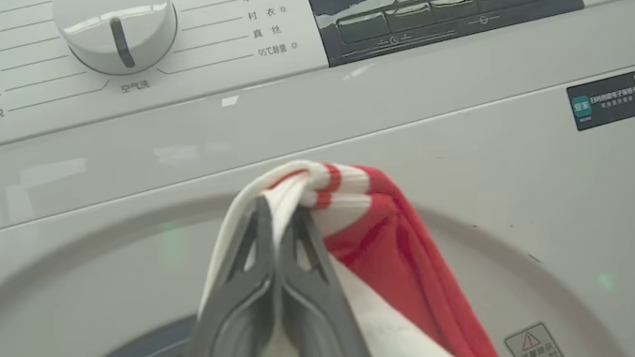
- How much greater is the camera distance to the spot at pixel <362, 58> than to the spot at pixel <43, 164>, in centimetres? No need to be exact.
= 3
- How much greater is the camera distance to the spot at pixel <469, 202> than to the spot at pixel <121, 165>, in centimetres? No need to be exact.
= 3
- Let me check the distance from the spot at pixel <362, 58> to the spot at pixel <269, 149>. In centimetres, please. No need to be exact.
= 6
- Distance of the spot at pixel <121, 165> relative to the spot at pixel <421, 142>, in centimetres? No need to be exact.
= 14
